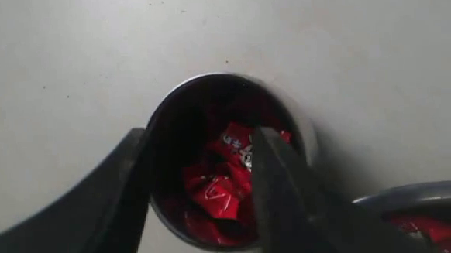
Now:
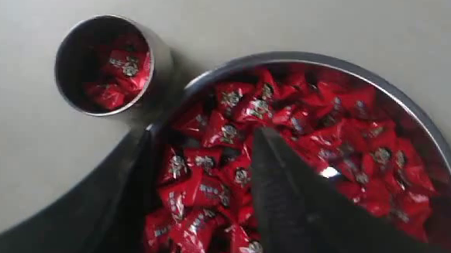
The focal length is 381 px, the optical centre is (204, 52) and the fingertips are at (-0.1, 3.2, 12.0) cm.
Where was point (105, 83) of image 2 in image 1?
[211, 172]
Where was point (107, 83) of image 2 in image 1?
[214, 174]
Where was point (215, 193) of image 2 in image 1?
out of view
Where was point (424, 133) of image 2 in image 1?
out of view
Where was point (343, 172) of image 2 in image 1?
out of view
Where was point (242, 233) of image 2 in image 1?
out of view
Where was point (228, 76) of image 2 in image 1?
[420, 206]
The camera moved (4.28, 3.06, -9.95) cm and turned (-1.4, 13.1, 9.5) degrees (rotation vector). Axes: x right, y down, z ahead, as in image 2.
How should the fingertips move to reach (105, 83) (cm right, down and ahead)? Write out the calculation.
In image 1: (211, 172)
Lens distortion: small
Without the rotation = (211, 172) rotated by (1.4, -13.1, -9.5) degrees = (143, 168)
Disparity in y = 168 - 83 = 85 px
Pixels from centre = 168 - 52 = 116 px
Depth = (focal length × move down - pixels from centre × move ahead) / disparity = (381 × 3.06 - 116 × (-9.95)) / 85 = (1165.86 - (-1154.2)) / 85 = 2320.06 / 85 = 27.3 cm
Right of the camera = (x - centre x) × depth / focal length = (105 - 204) × 27.3 / 381 = -7.1 cm
Down from the camera = (y - centre y) × depth / focal length = (83 - 52) × 27.3 / 381 = 2.2 cm
From the fingertips = (right, down, depth) - fingertips = (-7.1, 2.2, 27.3) - (-0.1, 3.2, 12.0) = (-7.0, -1.0, 15.3) cm
Between the fingers? no
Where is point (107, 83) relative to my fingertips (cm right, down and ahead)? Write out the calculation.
In image 1: (214, 174)
Lens distortion: small
Without the rotation = (214, 174) rotated by (1.4, -13.1, -9.5) degrees = (146, 169)
Disparity in y = 169 - 83 = 86 px
Pixels from centre = 169 - 52 = 117 px
Depth = (focal length × move down - pixels from centre × move ahead) / disparity = (381 × 3.06 - 117 × (-9.95)) / 86 = (1165.86 - (-1164.15)) / 86 = 2330.01 / 86 = 27.1 cm
Right of the camera = (x - centre x) × depth / focal length = (107 - 204) × 27.1 / 381 = -6.9 cm
Down from the camera = (y - centre y) × depth / focal length = (83 - 52) × 27.1 / 381 = 2.2 cm
From the fingertips = (right, down, depth) - fingertips = (-6.9, 2.2, 27.1) - (-0.1, 3.2, 12.0) = (-6.8, -1.0, 15.1) cm
Between the fingers? no
